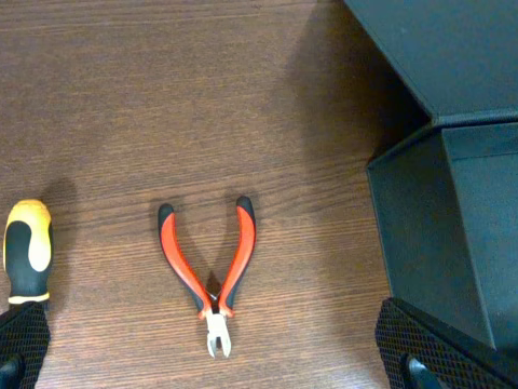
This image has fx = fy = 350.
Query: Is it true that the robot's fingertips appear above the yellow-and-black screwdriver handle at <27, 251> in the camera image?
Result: No.
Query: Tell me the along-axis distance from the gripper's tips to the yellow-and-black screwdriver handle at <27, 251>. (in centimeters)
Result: 11.1 cm.
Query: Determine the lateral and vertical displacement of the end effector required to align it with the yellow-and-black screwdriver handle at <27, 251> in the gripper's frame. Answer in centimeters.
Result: 11.8 cm left, then 5.7 cm down.
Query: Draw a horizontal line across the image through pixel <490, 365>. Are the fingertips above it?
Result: Yes.
